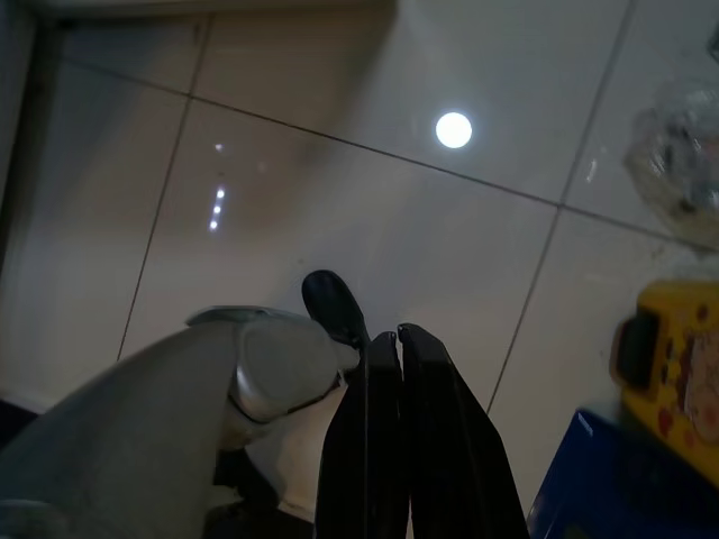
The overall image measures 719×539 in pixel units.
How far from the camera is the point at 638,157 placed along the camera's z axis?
615 millimetres

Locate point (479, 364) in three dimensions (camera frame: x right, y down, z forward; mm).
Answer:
(175, 156, 659)

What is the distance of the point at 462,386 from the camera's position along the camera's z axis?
0.081m

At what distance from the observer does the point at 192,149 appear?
2.290 ft

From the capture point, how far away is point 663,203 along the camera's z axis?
0.613m

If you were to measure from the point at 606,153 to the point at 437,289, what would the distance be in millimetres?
295

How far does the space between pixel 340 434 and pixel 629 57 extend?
0.708 metres

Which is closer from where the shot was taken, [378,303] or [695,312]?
[695,312]

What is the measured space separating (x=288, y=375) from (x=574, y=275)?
47.3 cm

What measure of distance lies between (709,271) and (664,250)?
0.203 ft

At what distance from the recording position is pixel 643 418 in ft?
1.955

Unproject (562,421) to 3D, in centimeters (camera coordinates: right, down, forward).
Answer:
(28.6, 23.2, 63.5)

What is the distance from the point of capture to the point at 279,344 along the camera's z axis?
0.355 metres

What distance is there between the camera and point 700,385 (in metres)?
0.470

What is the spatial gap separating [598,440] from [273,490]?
0.484 m

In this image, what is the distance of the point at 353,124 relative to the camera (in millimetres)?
658

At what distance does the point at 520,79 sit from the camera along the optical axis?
0.630 m

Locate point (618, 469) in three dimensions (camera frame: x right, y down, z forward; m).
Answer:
(0.373, 0.307, 0.647)

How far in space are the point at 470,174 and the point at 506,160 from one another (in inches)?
2.08

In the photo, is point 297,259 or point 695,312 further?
point 297,259
